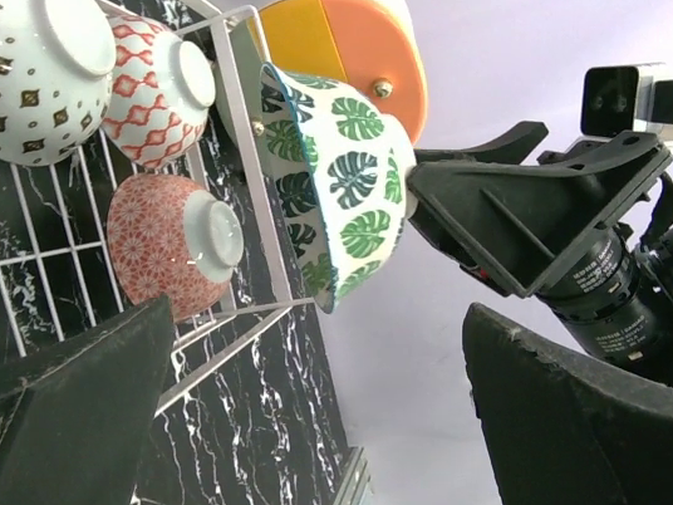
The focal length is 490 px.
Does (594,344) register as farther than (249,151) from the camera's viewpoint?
No

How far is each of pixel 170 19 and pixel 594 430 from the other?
1.951ft

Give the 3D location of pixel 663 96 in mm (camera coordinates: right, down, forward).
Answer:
(179, -86, 271)

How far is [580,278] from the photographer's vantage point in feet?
0.913

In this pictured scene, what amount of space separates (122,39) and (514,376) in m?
0.332

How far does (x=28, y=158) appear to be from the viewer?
260mm

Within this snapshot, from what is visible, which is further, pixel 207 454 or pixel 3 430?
pixel 207 454

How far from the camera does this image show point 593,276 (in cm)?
27.8

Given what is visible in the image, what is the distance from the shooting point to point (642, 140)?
235 millimetres

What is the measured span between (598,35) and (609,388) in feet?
2.593

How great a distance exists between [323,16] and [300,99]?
35.3 cm

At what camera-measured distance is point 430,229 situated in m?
0.301

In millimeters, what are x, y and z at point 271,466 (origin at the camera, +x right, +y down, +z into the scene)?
(-75, 248, 568)

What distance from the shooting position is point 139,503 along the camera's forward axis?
36.0 centimetres

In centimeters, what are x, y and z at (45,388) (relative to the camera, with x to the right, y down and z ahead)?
(-5.0, 2.3, 8.2)

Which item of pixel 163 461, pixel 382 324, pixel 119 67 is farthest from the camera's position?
pixel 382 324

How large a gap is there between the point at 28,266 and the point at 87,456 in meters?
0.262

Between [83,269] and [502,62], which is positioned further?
[502,62]

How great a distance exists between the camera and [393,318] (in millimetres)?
840

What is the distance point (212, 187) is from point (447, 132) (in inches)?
16.02

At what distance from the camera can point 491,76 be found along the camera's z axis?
2.500ft

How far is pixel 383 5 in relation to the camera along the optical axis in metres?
0.495

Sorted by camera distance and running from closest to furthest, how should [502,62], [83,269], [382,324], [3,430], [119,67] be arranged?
[3,430]
[119,67]
[83,269]
[502,62]
[382,324]
